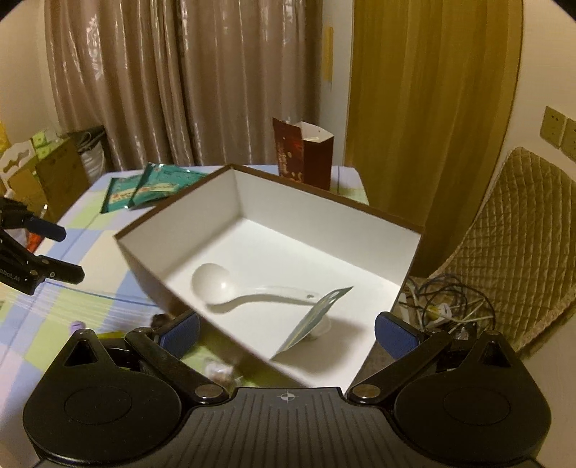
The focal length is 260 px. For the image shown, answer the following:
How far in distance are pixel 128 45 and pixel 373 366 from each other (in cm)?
154.5

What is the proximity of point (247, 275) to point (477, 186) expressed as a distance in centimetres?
64.5

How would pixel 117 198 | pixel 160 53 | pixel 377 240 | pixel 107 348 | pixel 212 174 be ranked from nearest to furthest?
pixel 107 348 < pixel 377 240 < pixel 212 174 < pixel 117 198 < pixel 160 53

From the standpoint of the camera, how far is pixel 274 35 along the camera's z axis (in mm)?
879

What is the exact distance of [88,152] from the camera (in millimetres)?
1036

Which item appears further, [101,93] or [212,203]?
[101,93]

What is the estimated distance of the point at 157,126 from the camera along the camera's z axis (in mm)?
1178

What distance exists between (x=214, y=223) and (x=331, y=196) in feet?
0.69

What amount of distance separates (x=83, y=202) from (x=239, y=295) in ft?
1.80

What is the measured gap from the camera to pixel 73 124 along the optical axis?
1.13 m

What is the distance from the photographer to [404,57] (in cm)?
40.0

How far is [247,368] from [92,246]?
1.418ft

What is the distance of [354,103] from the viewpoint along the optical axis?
1.633 ft

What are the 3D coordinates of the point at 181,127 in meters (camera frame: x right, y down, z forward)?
(-0.528, -0.618, 1.184)

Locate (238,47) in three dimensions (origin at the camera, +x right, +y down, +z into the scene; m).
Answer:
(-0.214, -0.915, 0.939)

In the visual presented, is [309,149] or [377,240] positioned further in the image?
[309,149]

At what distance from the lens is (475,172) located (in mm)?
552

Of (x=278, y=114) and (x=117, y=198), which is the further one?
(x=278, y=114)

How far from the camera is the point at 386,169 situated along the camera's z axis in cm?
59.8

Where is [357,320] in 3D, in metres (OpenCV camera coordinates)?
(0.097, 0.096, 0.340)

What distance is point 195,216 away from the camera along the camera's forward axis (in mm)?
416

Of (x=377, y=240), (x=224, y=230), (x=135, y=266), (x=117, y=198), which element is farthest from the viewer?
(x=117, y=198)

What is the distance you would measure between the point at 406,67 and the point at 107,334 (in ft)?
2.38
